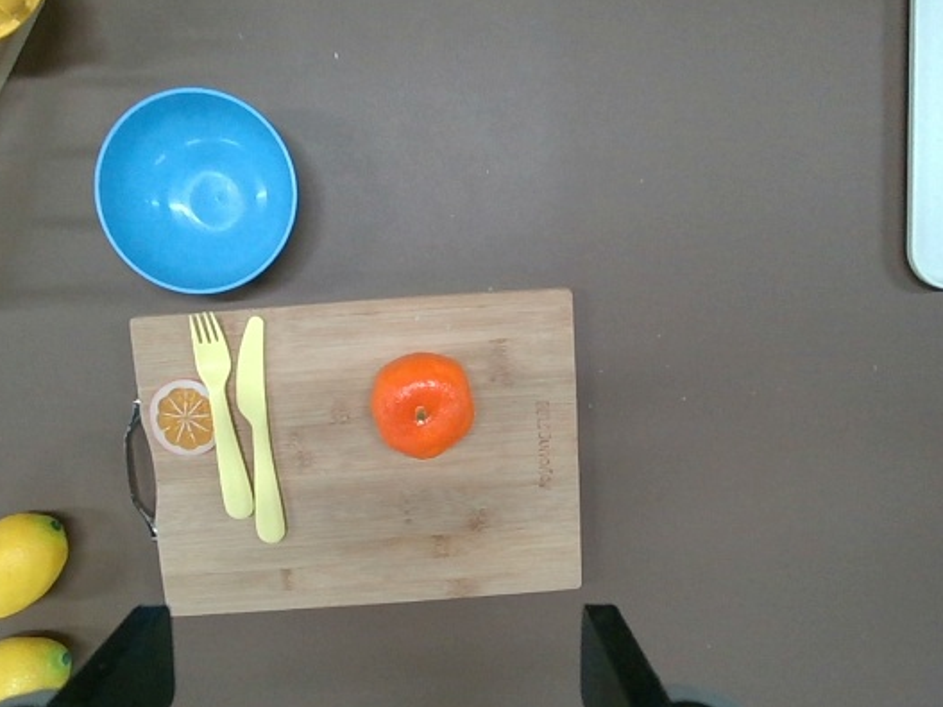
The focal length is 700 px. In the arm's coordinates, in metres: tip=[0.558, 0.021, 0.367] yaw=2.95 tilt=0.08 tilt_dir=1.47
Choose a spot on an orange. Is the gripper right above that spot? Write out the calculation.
Orange: pixel (423, 396)
Going straight down, the gripper lands at: (404, 371)
Gap right in the image ≈ 0.012 m
Gap up in the image ≈ -0.016 m
Image right, in the arm's axes = (cos(yaw), sin(yaw)) = (cos(2.95), sin(2.95)) = (-0.982, 0.190)
Image up, in the arm's axes = (-sin(yaw), cos(yaw)) = (-0.190, -0.982)
Move = gap right × image right + gap up × image up = 0.012 × (-0.982, 0.190) + (-0.016) × (-0.190, -0.982) = (-0.009, 0.018) m
New position = tip + move = (0.558, 0.021) + (-0.009, 0.018) = (0.549, 0.039) m
Distance to move = √((-0.009)² + 0.018²) = 0.02012 m
Lined up (within 0.02 m)? 0.02012 ≥ 0.02, so no
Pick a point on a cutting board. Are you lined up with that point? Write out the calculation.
Cutting board: pixel (478, 519)
Going straight down, the gripper lands at: (404, 371)
Gap right in the image ≈ 0.053 m
Gap up in the image ≈ -0.127 m
Image right, in the arm's axes = (cos(yaw), sin(yaw)) = (cos(2.95), sin(2.95)) = (-0.982, 0.190)
Image up, in the arm's axes = (-sin(yaw), cos(yaw)) = (-0.190, -0.982)
Move = gap right × image right + gap up × image up = 0.053 × (-0.982, 0.190) + (-0.127) × (-0.190, -0.982) = (-0.028, 0.135) m
New position = tip + move = (0.558, 0.021) + (-0.028, 0.135) = (0.530, 0.156) m
Distance to move = √((-0.028)² + 0.135²) = 0.138 m
Lined up (within 0.02 m)? 0.138 ≥ 0.02, so no
